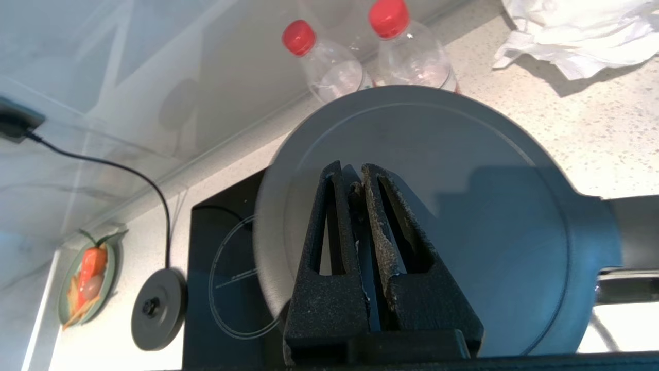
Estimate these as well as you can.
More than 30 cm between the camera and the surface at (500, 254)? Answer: No
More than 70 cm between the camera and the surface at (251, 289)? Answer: No
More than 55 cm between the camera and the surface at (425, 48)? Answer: No
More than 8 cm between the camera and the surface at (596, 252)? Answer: Yes
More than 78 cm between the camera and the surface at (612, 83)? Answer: No
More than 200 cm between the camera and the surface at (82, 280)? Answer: No
